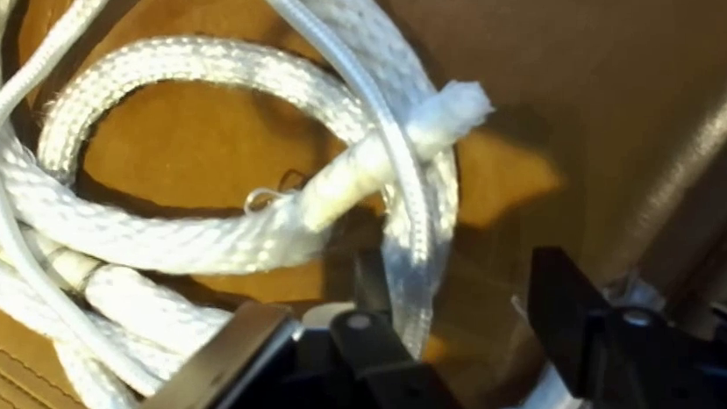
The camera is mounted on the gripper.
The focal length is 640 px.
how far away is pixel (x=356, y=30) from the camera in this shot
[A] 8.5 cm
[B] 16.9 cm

B

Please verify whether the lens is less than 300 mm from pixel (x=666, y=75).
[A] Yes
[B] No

A

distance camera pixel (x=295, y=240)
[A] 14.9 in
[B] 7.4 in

B

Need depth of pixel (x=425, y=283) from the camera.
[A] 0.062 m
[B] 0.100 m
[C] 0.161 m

C

